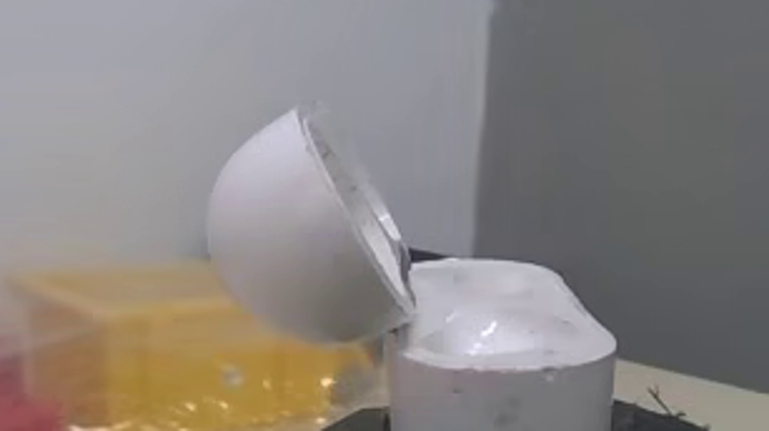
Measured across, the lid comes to 0.015 m.
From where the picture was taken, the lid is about 0.078 m away.
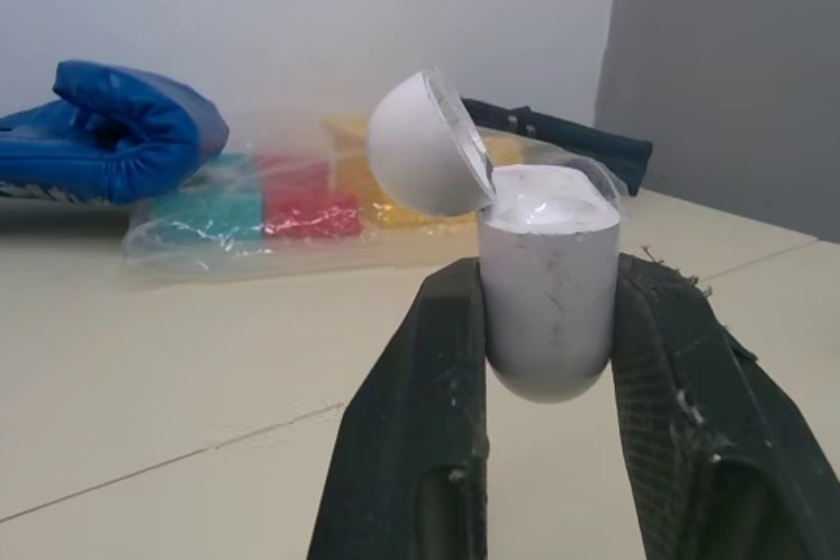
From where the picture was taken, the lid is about 0.080 m away.
